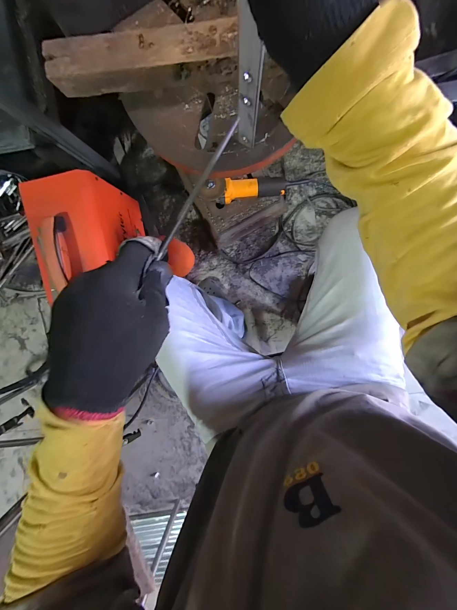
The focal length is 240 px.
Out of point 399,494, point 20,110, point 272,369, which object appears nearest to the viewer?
point 399,494

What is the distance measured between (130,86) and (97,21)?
83 millimetres

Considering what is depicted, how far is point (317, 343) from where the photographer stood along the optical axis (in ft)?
1.51

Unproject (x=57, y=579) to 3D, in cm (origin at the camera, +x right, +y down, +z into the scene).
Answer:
(-15.3, 24.5, 21.8)

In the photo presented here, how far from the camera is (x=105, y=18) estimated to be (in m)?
0.34

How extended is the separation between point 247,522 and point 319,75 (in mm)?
329

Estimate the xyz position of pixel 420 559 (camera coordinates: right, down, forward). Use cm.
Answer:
(10.6, 14.0, 13.4)

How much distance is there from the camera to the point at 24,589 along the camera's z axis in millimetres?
213

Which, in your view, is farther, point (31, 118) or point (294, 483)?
point (31, 118)

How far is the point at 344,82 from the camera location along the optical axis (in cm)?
14.6

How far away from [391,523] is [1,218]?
111.1 cm

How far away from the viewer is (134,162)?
0.98 m

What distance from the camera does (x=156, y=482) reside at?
115.4cm

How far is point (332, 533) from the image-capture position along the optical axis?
16.6cm

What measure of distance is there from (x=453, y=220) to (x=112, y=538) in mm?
423

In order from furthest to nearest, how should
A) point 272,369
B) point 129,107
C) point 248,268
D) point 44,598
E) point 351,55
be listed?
point 248,268
point 272,369
point 129,107
point 44,598
point 351,55

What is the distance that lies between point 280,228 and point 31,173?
39.77 inches

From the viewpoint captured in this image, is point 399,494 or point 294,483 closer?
point 399,494

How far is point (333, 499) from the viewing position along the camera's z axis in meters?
0.18

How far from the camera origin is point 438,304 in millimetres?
200

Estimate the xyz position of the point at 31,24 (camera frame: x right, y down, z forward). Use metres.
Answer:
(-0.479, -0.681, 0.593)

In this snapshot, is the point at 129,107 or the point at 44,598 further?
the point at 129,107

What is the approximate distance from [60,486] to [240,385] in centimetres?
30.3
